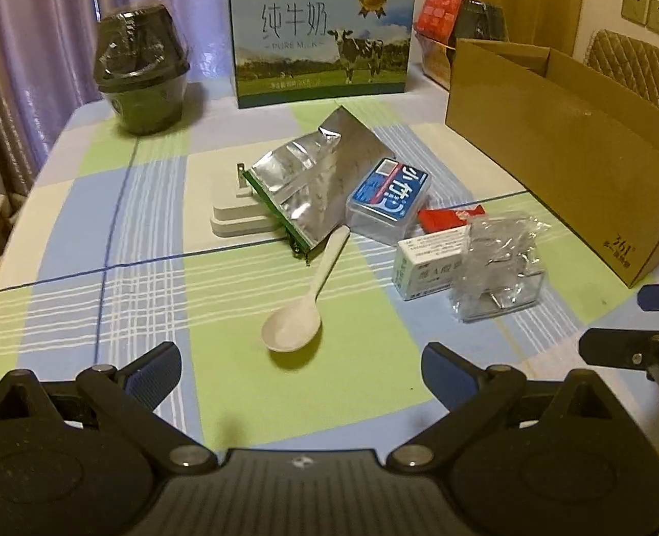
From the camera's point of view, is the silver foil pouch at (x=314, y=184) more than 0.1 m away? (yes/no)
Yes.

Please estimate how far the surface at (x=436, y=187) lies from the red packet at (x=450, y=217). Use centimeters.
7.8 cm.

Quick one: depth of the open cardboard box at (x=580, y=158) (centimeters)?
30.8 cm.

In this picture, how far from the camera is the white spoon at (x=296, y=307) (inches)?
10.5 in.

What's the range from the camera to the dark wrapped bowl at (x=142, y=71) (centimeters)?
37.3 cm.

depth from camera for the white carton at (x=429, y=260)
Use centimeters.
25.7 cm.

